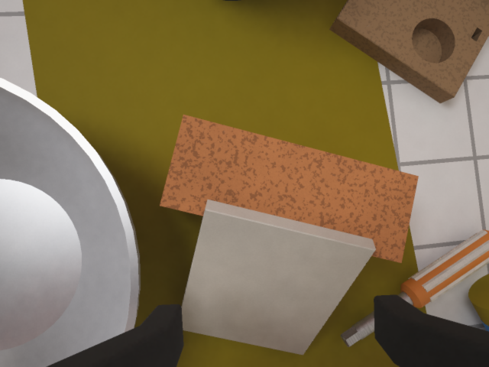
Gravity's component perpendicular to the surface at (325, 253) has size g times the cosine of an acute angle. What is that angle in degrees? 40 deg
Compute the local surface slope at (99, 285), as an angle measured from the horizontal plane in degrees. 44 deg
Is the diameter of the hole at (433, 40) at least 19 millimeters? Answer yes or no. yes
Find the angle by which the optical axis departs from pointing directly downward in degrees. 7 deg
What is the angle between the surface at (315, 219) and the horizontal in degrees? 0 deg
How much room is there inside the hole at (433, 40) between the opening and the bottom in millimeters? 14 millimeters
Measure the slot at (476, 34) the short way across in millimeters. 5 millimeters
